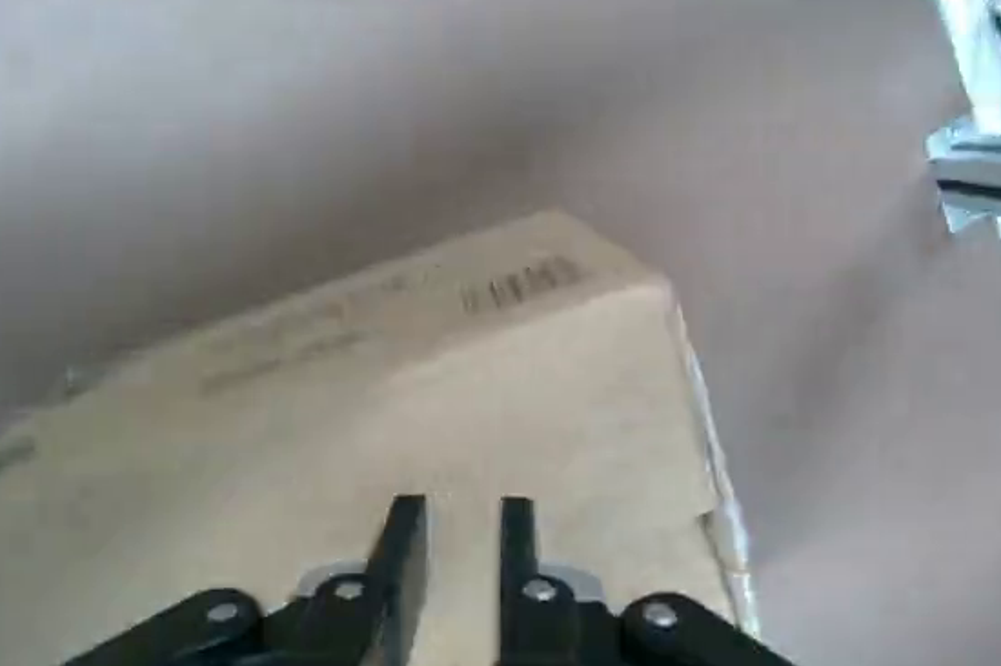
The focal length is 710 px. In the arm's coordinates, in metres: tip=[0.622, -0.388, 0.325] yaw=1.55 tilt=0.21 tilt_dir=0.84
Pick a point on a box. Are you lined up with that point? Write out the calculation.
Box: at (465, 388)
Spot straight below the gripper: (435, 346)
Gap right in the image ≈ 0.011 m
Gap up in the image ≈ -0.014 m
Image right, in the arm's axes = (cos(yaw), sin(yaw)) = (cos(1.55), sin(1.55)) = (0.021, 1.000)
Image up, in the arm's axes = (-sin(yaw), cos(yaw)) = (-1.000, 0.021)
Move = gap right * image right + gap up * image up = 0.011 * (0.021, 1.000) + (-0.014) * (-1.000, 0.021) = (0.014, 0.011) m
Goal = tip + move = (0.622, -0.388) + (0.014, 0.011) = (0.636, -0.377) m
Distance to move = sqrt(0.014^2 + 0.011^2) = 0.018 m
Lined up (within 0.02 m)? 0.018 < 0.02, so yes
